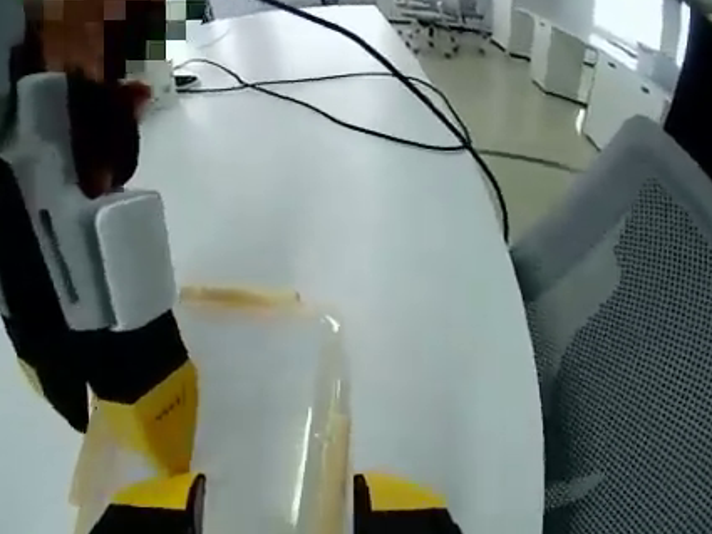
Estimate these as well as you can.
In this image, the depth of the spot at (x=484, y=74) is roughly 2.857 metres.
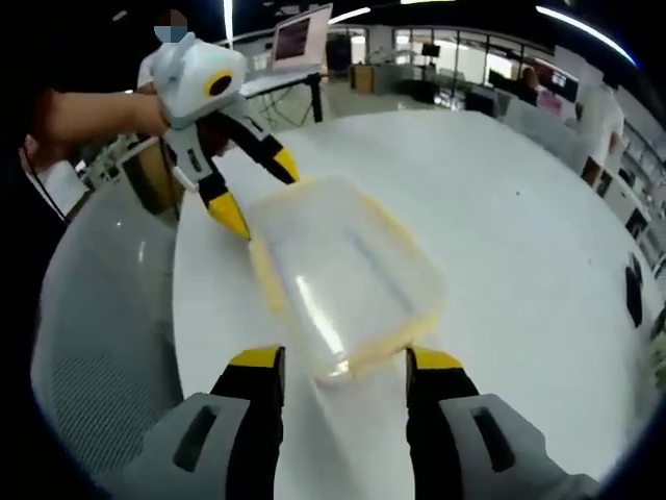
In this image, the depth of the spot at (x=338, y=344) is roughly 0.168 metres.
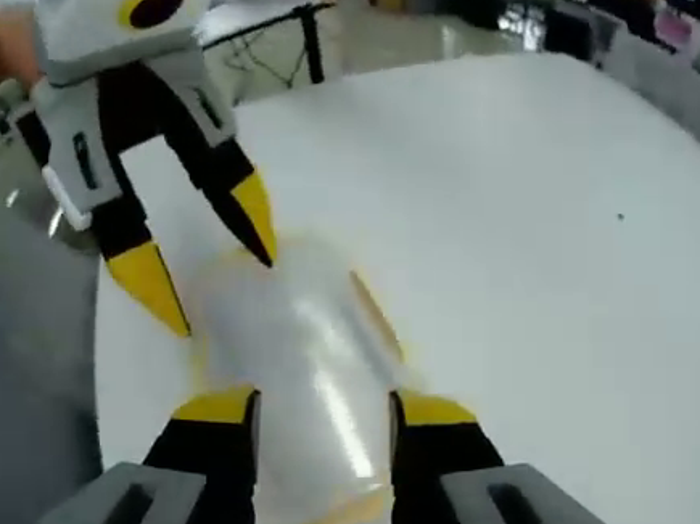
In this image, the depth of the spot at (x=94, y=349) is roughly 0.271 metres.
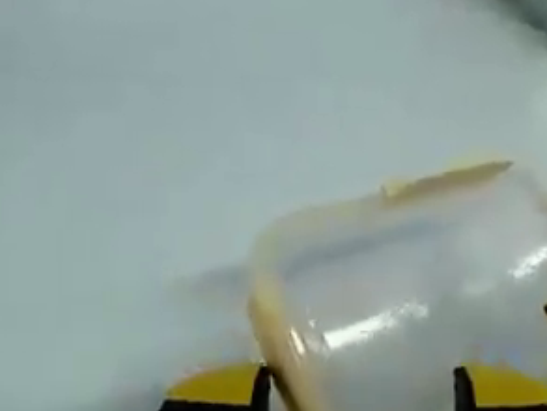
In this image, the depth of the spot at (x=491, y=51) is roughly 0.380 metres.
